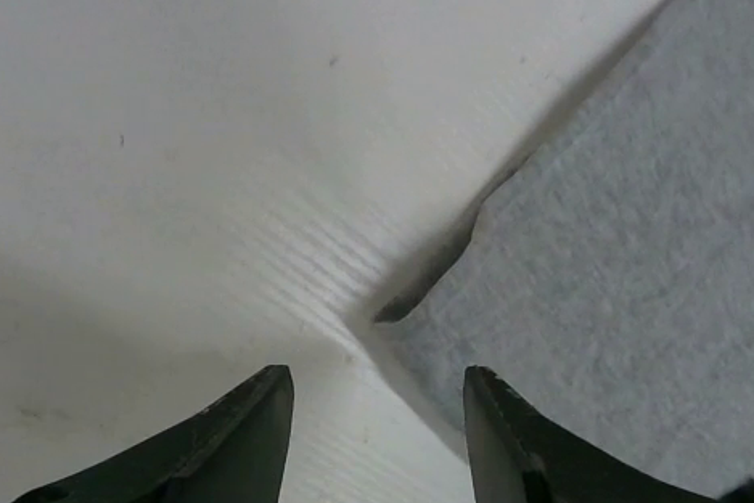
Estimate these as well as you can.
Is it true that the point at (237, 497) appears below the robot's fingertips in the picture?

yes

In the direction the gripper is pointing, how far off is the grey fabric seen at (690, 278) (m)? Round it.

0.08

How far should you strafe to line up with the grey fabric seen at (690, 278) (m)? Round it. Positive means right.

0.12

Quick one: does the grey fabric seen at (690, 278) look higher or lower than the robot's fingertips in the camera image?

higher

